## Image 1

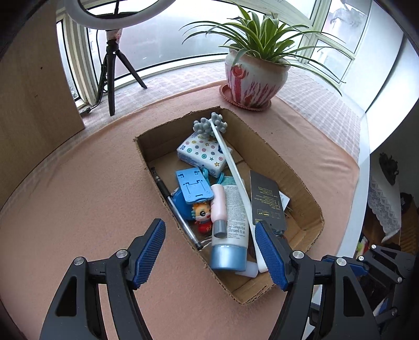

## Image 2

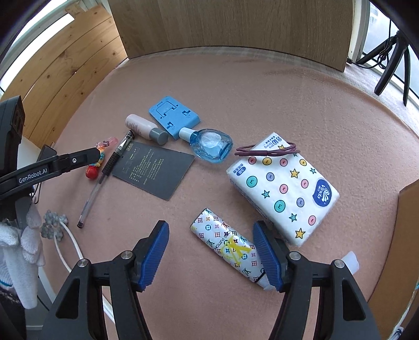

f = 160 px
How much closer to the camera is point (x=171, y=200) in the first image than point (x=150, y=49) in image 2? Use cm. 8.1 cm
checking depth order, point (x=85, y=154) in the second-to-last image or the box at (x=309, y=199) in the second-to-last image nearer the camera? the box at (x=309, y=199) in the second-to-last image
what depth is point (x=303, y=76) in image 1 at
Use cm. 69.9 cm
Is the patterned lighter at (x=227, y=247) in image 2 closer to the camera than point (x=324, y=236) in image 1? yes
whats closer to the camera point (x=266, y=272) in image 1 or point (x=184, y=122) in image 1 point (x=266, y=272) in image 1
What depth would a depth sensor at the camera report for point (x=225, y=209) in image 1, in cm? 19.7 cm
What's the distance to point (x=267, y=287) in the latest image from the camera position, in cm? 10.1 cm
